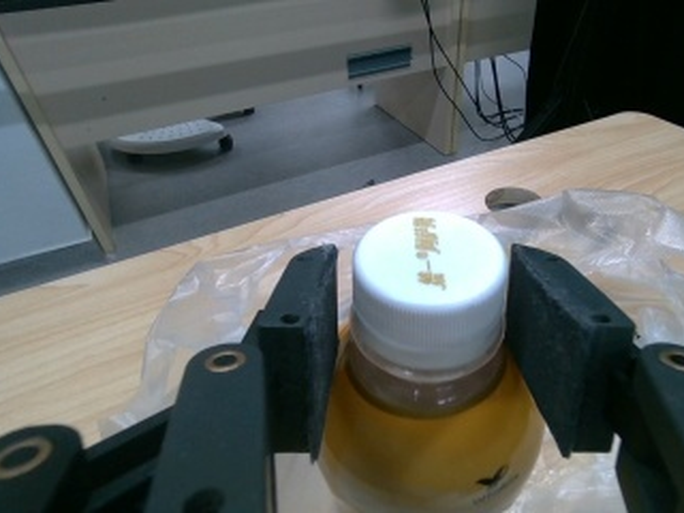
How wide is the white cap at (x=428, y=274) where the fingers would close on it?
24 mm

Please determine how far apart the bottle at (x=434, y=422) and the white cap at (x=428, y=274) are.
27 mm

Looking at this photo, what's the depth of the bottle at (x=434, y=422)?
81 mm

